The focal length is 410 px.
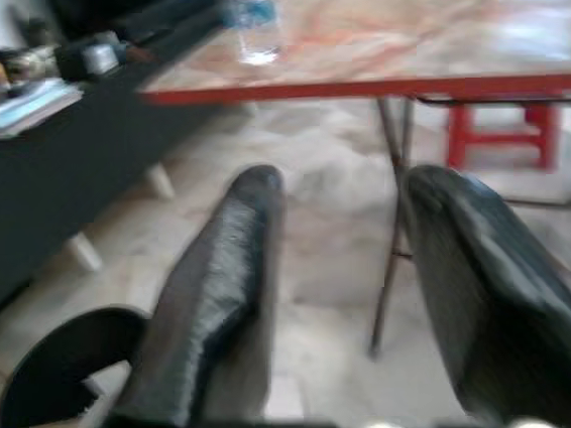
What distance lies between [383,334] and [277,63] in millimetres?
734

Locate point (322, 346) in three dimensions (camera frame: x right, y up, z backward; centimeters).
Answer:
(9.0, -32.4, -101.1)

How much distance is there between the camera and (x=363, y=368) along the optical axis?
943 mm

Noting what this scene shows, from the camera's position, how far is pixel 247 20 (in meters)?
0.478

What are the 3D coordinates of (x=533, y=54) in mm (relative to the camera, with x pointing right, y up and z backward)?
(232, 149, -378)

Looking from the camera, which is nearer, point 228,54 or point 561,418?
point 561,418

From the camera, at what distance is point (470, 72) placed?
0.376m

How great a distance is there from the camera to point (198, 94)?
19.82 inches

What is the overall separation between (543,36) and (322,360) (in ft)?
2.629

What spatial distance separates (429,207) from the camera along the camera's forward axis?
7.7cm

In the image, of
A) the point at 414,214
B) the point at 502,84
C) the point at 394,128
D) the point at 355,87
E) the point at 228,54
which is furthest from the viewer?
the point at 394,128

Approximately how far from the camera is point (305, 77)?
447 millimetres

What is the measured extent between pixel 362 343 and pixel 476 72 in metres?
0.763

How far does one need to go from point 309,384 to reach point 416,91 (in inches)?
29.39

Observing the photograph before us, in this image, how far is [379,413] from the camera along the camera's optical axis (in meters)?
0.857

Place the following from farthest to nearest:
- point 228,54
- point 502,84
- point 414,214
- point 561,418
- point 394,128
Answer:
1. point 394,128
2. point 228,54
3. point 502,84
4. point 414,214
5. point 561,418

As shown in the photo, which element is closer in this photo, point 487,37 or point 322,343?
point 487,37

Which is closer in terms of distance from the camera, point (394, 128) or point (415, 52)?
point (415, 52)

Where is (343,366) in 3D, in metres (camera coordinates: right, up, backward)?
(0.134, -0.351, -0.958)

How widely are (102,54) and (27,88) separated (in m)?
0.256

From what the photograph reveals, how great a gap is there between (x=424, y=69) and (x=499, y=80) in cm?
7.1

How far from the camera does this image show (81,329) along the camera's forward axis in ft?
2.893

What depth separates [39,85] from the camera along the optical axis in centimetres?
106.4
